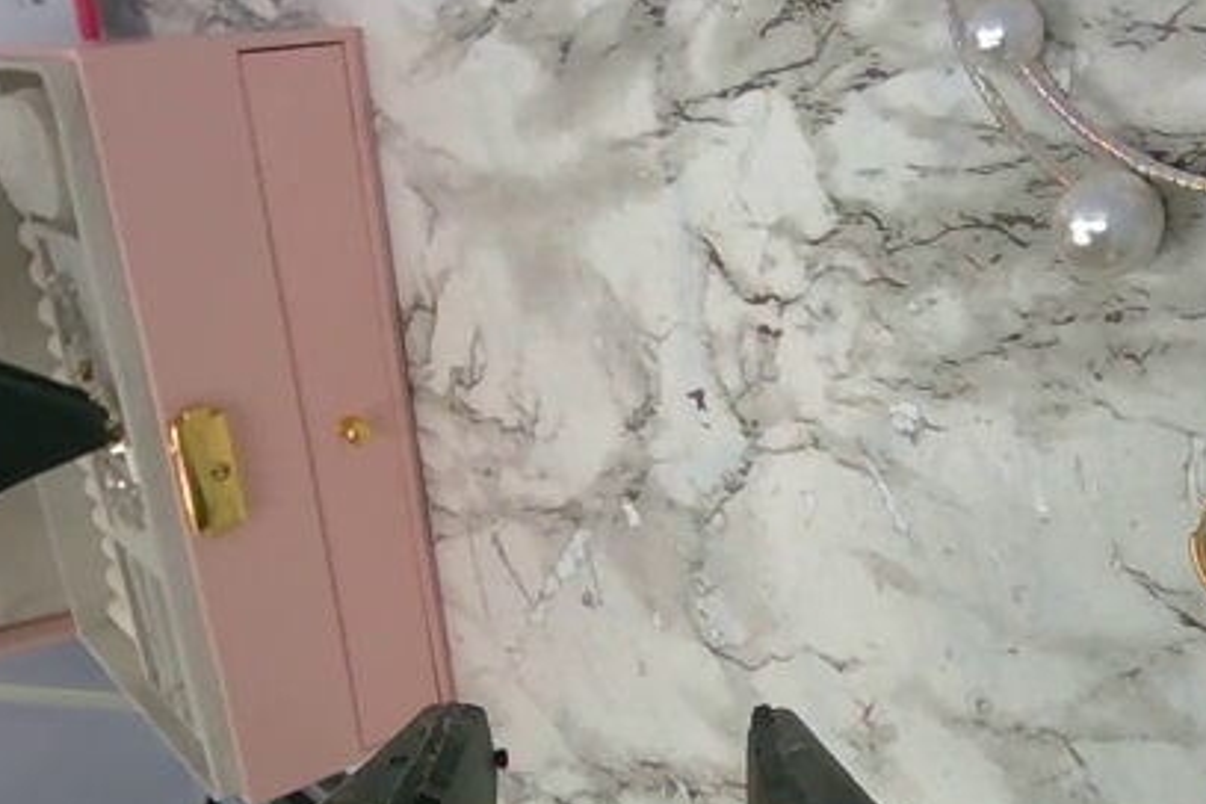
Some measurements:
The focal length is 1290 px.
Picture-wise, is the pink jewelry box located at <223, 548> up or down from the pearl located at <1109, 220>?
down
If we moved the pink jewelry box located at <223, 548> instead of the camera, which way sideways would it need to go to be horizontally centred in the photo?
right
The pearl is where the pink jewelry box located at <223, 548> has to end up. Which way does it move, left or right?
right
Does the pink jewelry box located at <223, 548> lie farther from the camera than the pearl, or closer to it?
farther
Would you say the pearl is narrower than 31 millimetres?
yes
